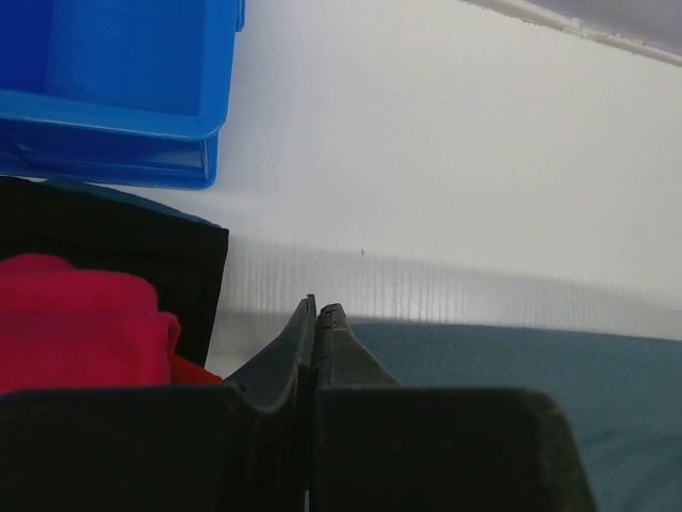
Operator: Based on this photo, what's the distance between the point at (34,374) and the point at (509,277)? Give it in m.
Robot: The distance is about 0.254 m.
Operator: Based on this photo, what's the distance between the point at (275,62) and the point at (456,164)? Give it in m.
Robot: The distance is about 0.132 m.
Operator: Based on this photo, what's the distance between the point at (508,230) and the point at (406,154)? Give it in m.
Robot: The distance is about 0.087 m.
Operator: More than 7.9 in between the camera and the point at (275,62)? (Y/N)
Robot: Y
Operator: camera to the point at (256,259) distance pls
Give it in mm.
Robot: The camera is 234 mm from the point at (256,259).
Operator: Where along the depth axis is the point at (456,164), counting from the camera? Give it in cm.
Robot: About 27.7 cm.
